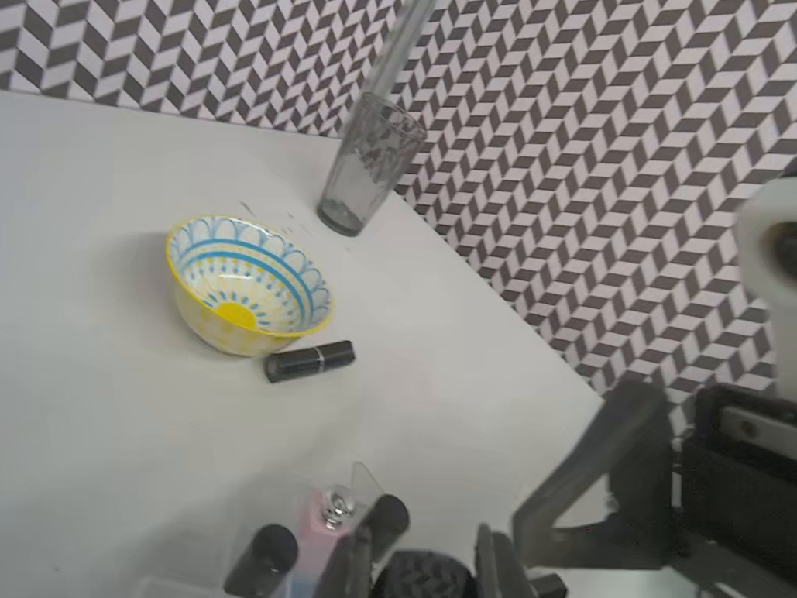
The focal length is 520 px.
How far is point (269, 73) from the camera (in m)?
0.68
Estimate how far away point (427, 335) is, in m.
0.55
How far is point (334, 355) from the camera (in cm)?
41.3
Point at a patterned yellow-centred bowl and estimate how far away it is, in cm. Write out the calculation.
Position in the image: (250, 290)
Endpoints: (208, 216), (282, 349)
Span in pixels = sqrt((282 - 208)^2 + (349 - 216)^2) = 152 px
True span ≈ 11.5 cm
Distance from the camera = focal length * true span / span in pixels = 520 * 11.5 / 152 = 39.3 cm
